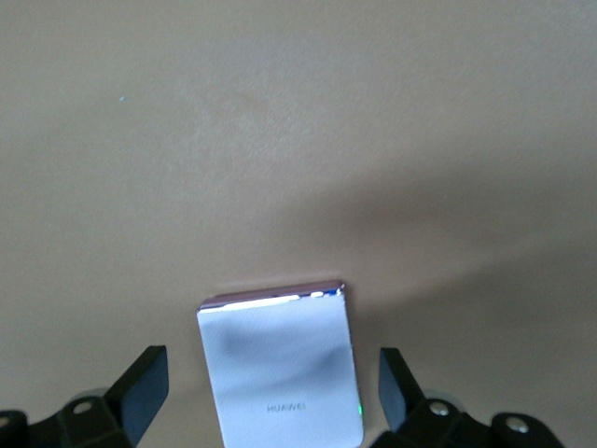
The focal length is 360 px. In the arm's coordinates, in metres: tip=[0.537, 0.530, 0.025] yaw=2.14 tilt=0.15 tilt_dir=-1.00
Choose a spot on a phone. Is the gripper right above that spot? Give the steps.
Phone: at (278, 347)
Where the gripper would land: (283, 342)
Error right in the picture ≈ -0.002 m
Error up in the picture ≈ -0.003 m
Picture right, in the arm's axes = (cos(yaw), sin(yaw)) = (cos(2.14), sin(2.14)) = (-0.539, 0.842)
Picture up, in the arm's axes = (-sin(yaw), cos(yaw)) = (-0.842, -0.539)
Move = error right * picture right + error up * picture up = -0.002 * (-0.539, 0.842) + (-0.003) * (-0.842, -0.539) = (0.004, 0.000) m
Goal = tip + move = (0.537, 0.530) + (0.004, 0.000) = (0.541, 0.530) m
Distance to move = sqrt(0.004^2 + 0.000^2) = 0.004 m
Lined up (within 0.02 m)? 0.004 < 0.02, so yes
